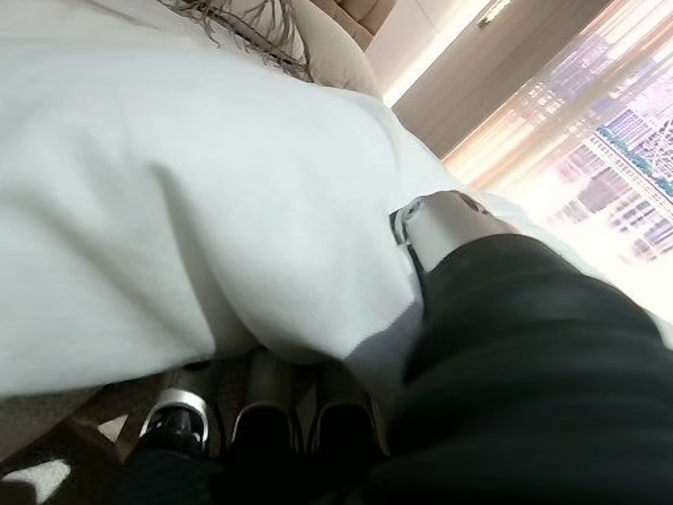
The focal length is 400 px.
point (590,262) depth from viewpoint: 2598 mm
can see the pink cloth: no
